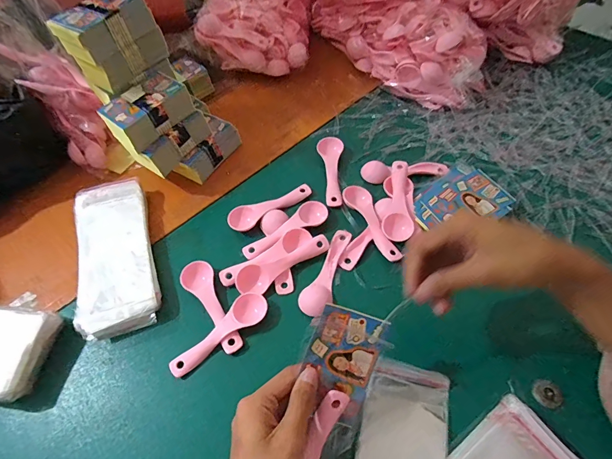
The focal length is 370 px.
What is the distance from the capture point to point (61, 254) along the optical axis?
456 millimetres

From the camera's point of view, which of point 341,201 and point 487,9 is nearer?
point 341,201

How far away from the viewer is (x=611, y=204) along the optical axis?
16.95 inches

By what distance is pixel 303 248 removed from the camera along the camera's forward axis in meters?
0.427

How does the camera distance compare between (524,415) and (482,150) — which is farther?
(482,150)

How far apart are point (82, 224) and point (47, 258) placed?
0.060 metres

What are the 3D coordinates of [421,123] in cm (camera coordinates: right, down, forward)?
(17.0, -15.6, 54.5)

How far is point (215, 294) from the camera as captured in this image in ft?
1.337

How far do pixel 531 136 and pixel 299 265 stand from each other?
0.365 m

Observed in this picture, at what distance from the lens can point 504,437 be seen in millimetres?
309

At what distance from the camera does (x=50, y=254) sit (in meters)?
0.457

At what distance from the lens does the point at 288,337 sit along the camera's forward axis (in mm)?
384

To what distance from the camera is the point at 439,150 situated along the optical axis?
510mm

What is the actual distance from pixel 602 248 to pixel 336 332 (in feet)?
1.063

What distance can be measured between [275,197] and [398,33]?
0.298m

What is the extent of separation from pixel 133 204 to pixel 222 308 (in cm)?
17.9

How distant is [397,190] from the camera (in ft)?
1.514

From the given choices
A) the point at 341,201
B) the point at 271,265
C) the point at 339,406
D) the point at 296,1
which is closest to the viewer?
the point at 339,406

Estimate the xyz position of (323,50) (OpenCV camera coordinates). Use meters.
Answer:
(0.031, -0.318, 0.656)

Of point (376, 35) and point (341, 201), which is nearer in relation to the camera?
point (341, 201)

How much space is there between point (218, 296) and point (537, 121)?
1.619ft

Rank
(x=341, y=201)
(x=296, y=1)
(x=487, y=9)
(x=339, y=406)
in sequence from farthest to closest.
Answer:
1. (x=296, y=1)
2. (x=487, y=9)
3. (x=341, y=201)
4. (x=339, y=406)

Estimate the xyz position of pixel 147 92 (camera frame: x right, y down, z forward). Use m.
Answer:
(-0.190, -0.164, 0.442)
